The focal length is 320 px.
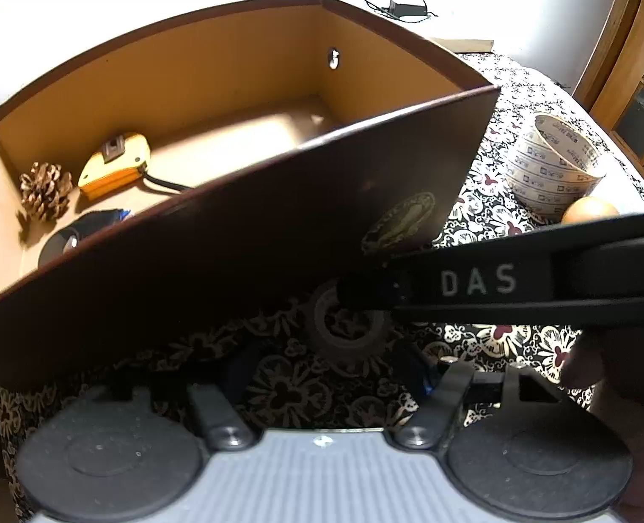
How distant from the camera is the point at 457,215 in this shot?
0.21 meters

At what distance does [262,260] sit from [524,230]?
7.89 inches

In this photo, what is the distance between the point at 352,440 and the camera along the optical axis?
5.8 cm

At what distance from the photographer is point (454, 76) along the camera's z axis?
0.12 m

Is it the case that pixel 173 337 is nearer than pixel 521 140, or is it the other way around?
pixel 173 337

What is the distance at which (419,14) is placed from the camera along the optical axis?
1.411ft

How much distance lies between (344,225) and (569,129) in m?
0.25

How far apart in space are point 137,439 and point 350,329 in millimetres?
124

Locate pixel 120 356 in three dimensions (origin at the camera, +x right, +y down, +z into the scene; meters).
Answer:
(-0.107, 0.049, 0.135)

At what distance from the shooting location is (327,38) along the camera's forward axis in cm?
21.6

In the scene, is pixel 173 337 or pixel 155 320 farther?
pixel 173 337

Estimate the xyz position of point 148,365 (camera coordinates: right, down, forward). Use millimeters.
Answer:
(-97, 57, 149)

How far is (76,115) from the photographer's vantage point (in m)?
0.18

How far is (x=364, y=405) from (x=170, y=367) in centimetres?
10.5

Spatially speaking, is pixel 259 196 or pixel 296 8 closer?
pixel 259 196

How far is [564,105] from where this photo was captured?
332 millimetres

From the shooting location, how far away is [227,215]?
7.8 centimetres

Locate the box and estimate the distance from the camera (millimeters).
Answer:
[231, 257], 98 millimeters
